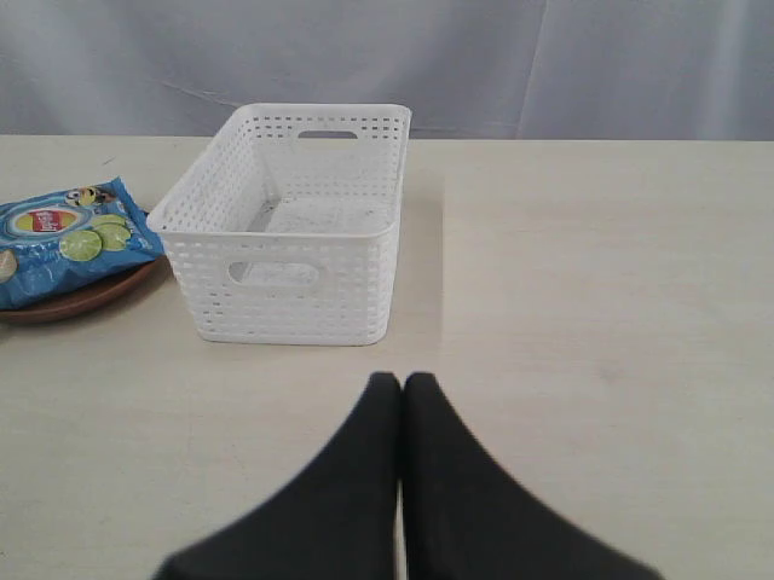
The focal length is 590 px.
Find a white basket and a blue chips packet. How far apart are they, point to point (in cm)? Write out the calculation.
White basket: pixel (307, 254), depth ≈ 34.1 cm
Blue chips packet: pixel (68, 238), depth ≈ 42.6 cm
Difference across the image ≈ 18.1 cm
Depth difference = 42.6 - 34.1 = 8.5 cm
Total distance = √(difference across the image² + depth difference²) = √(18.1² + 8.5²) = 20.0 cm
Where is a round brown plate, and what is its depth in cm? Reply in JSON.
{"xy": [63, 307], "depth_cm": 40.4}
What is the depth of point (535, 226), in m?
0.51
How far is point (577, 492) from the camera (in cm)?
30.0
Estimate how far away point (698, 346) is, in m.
0.39
